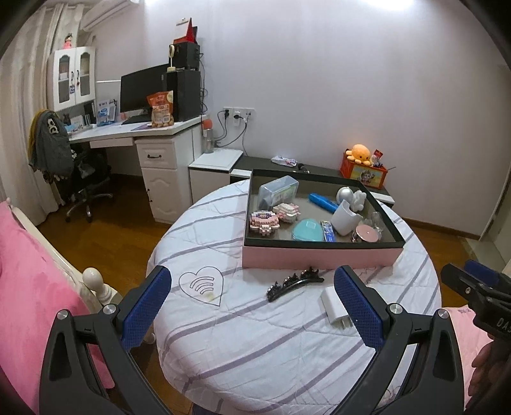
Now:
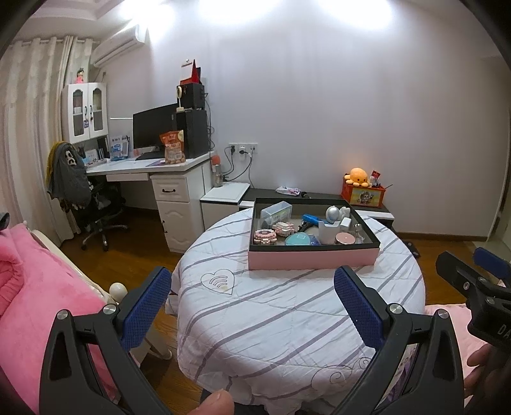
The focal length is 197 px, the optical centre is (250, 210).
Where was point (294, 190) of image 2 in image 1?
[291, 161]
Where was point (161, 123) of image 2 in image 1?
[151, 85]
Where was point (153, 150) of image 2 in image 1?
[141, 114]
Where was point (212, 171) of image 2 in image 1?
[203, 136]
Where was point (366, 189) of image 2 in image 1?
[368, 168]
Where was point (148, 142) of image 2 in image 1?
[136, 105]
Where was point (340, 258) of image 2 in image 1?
[361, 259]
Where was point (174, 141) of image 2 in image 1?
[163, 103]
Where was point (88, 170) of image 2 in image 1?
[72, 137]
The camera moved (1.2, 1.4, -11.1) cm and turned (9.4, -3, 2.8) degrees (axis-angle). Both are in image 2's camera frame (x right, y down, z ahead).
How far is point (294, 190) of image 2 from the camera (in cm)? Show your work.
In image 1: (291, 161)
Lens distortion: small
Corrected for the turn = (291, 161) rotated by (-9.4, 3, -2.8) degrees = (299, 192)
Parallax in x = 299 - 294 = 5 px, too small to triangulate
Depth by eye ≈ 158.4 cm
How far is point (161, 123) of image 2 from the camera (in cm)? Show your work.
In image 1: (151, 85)
Lens distortion: too large to triangulate
Depth by eye ≈ 146.5 cm
